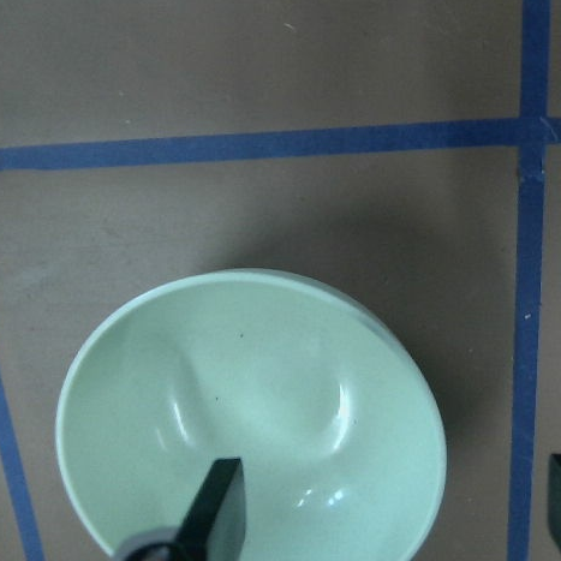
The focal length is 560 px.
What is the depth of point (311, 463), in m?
0.246
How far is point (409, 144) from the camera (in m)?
0.212
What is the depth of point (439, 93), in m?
0.206
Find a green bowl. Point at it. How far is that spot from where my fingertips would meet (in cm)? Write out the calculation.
Where the fingertips would meet: at (393, 473), depth ≈ 16.0 cm
Green bowl: at (262, 368), depth ≈ 23.8 cm
Forward = object depth - fingertip depth = 23.8 - 16.0 = 7.8 cm
Right of the fingertips ≈ -5.0 cm
Down from the fingertips ≈ -1.7 cm
Total distance = √(forward² + right² + down²) = √(7.8² + (-5.0)² + (-1.7)²) = 9.4 cm
